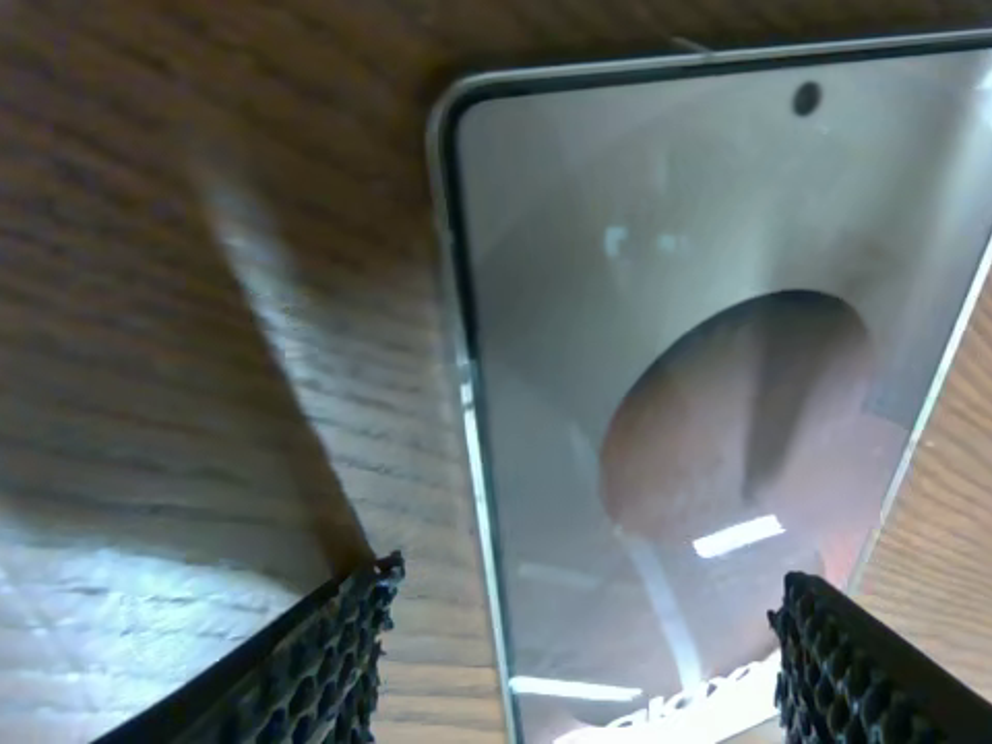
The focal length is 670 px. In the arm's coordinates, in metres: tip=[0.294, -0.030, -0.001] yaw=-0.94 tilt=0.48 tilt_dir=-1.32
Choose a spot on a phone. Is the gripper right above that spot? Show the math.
Phone: at (722, 213)
Going straight down, the gripper lands at: (550, 553)
Error right in the picture ≈ 0.024 m
Error up in the picture ≈ 0.051 m
Picture right, in the arm's axes = (cos(yaw), sin(yaw)) = (cos(-0.94), sin(-0.94)) = (0.590, -0.808)
Picture up, in the arm's axes = (-sin(yaw), cos(yaw)) = (0.808, 0.590)
Move = error right × picture right + error up × picture up = 0.024 × (0.590, -0.808) + 0.051 × (0.808, 0.590) = (0.055, 0.011) m
New position = tip + move = (0.294, -0.030) + (0.055, 0.011) = (0.349, -0.019) m
Distance to move = √(0.055² + 0.011²) = 0.056 m
Lined up (within 0.02 m)? 0.056 ≥ 0.02, so no
